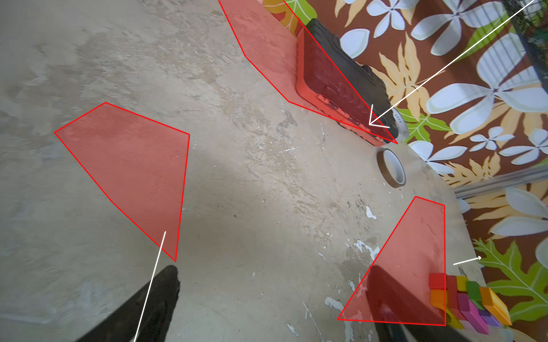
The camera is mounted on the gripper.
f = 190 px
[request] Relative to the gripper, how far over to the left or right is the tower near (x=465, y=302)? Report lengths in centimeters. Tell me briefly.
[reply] Approximately 33.6 centimeters right.
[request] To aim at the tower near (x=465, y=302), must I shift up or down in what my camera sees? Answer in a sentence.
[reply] It's down.
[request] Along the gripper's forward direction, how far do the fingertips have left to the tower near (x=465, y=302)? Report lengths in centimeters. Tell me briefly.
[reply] About 13.4 centimeters along the axis.
